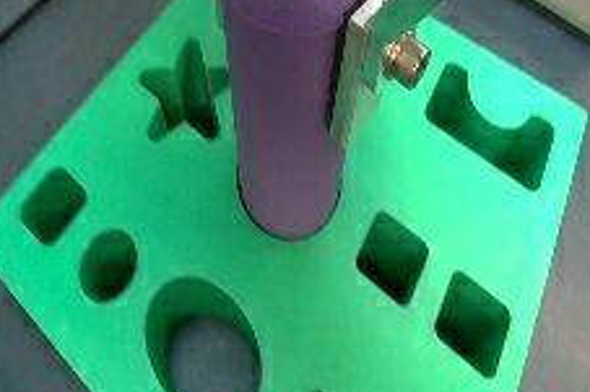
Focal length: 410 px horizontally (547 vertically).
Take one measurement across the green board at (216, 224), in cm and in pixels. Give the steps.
Physical span ≈ 24.5 cm
Opposite edges: (21, 176), (538, 305)
Span in the image = sqrt((538 - 21)^2 + (305 - 176)^2) = 533 px
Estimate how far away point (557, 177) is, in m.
0.20
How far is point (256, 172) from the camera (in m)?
0.16
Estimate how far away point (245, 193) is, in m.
0.18
